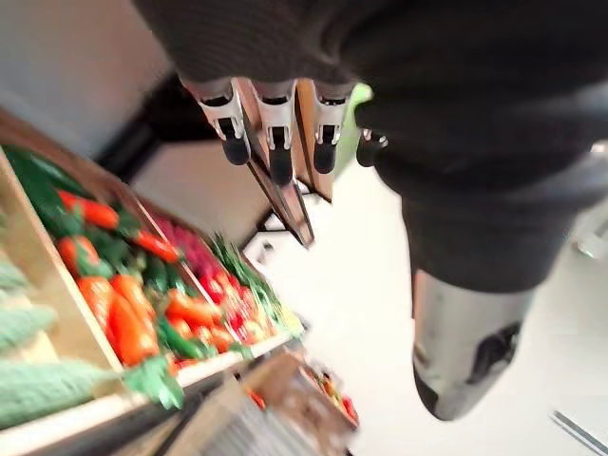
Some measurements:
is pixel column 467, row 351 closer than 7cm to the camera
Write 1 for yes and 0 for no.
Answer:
0
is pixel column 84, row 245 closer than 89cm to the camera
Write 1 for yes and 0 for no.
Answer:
1
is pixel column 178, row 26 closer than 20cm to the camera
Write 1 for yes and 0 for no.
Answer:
1
